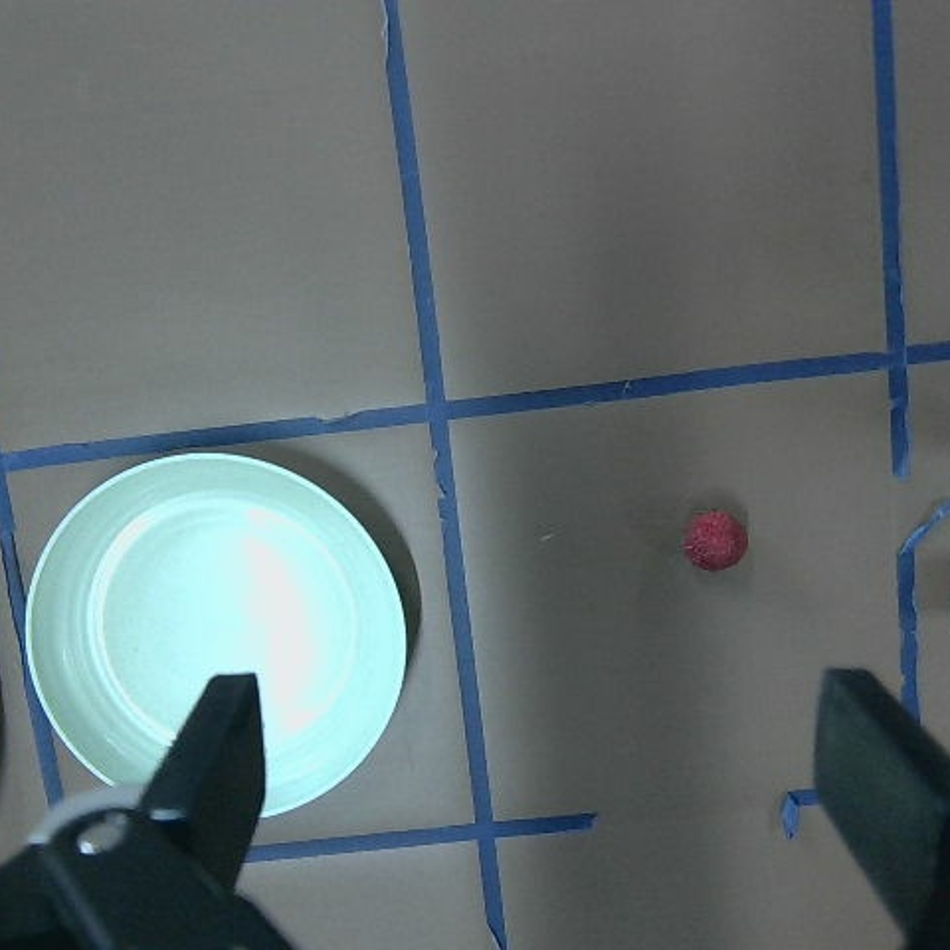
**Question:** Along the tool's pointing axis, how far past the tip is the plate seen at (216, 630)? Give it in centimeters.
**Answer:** about 32 cm

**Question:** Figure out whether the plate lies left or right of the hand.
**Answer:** left

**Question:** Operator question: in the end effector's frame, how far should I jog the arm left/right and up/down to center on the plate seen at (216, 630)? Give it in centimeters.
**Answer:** left 16 cm / down 11 cm

